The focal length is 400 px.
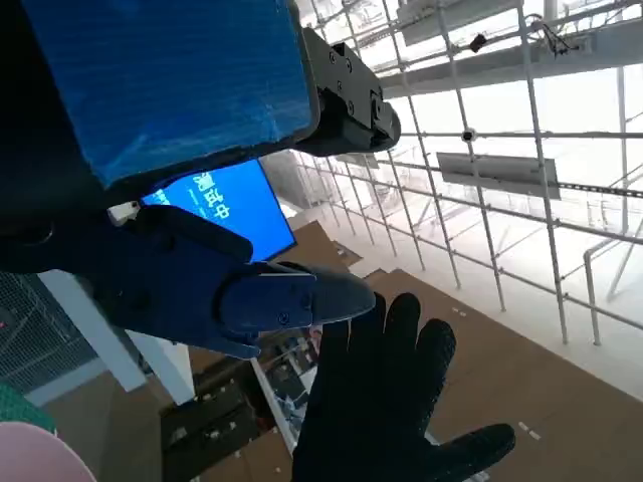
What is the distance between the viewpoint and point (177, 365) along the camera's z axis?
1.030m

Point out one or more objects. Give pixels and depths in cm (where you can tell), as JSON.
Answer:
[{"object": "bowl", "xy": [25, 453], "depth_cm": 27.5}, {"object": "glove", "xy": [387, 403]}]

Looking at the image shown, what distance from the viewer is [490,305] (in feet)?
11.332

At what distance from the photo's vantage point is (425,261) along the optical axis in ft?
14.127

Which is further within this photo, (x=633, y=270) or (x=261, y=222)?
(x=633, y=270)

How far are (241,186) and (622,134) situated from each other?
239.3cm

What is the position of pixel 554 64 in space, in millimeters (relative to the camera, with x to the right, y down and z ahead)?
(1349, -1031, 2249)

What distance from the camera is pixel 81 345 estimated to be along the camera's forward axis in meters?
1.255

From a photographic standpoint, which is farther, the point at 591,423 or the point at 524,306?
the point at 524,306

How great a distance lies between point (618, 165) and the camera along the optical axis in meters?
2.444

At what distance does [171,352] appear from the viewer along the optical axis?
1045mm

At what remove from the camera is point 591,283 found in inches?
112.09

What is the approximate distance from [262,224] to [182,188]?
270 millimetres

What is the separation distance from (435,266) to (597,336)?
5.537 ft

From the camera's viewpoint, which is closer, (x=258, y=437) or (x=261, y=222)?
(x=261, y=222)

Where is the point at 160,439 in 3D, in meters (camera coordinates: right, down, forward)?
(-1.071, 1.313, 2.617)

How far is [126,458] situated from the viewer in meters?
2.086

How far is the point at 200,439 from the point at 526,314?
263.4 cm
